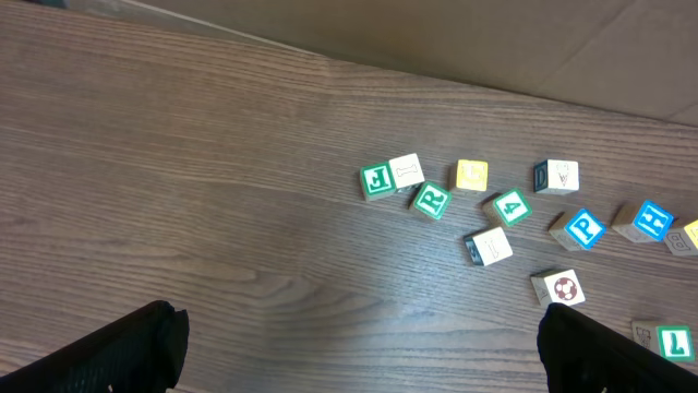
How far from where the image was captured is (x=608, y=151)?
0.391m

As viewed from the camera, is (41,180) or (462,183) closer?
(462,183)

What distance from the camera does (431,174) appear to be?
38.8 centimetres

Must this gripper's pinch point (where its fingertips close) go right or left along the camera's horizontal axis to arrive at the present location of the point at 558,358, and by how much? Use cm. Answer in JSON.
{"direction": "right", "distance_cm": 4.9}

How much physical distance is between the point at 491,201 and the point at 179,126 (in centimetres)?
35.0

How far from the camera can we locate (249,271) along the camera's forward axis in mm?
370

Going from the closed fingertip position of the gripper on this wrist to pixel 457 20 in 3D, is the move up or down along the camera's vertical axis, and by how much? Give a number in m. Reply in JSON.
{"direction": "up", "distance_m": 0.197}

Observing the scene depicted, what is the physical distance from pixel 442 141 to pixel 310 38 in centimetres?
19.4

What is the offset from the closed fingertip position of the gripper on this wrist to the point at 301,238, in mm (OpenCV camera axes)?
(-51, 10, 281)

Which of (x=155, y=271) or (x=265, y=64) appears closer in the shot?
(x=155, y=271)

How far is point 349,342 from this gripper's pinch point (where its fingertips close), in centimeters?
28.4

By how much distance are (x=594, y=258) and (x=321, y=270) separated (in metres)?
0.287

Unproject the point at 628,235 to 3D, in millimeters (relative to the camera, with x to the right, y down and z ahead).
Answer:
(288, 39, 363)

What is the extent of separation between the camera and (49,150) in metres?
0.397

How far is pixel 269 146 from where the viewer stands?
39.6 centimetres

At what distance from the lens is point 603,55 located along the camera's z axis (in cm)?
32.0

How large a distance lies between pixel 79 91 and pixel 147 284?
244mm

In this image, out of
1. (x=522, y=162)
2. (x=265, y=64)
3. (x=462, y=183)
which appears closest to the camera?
(x=462, y=183)

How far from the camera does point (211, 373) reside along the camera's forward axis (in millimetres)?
351

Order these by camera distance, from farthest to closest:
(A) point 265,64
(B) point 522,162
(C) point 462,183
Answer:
(A) point 265,64 → (B) point 522,162 → (C) point 462,183

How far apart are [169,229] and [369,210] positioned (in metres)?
0.215

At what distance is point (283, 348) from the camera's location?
355mm

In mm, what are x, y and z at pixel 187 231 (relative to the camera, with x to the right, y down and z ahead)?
(-175, 37, 378)

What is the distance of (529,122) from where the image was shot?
398 mm

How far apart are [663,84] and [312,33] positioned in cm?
36.1

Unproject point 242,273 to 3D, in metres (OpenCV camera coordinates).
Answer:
(-0.112, 0.079, 0.370)

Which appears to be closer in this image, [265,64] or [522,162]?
[522,162]
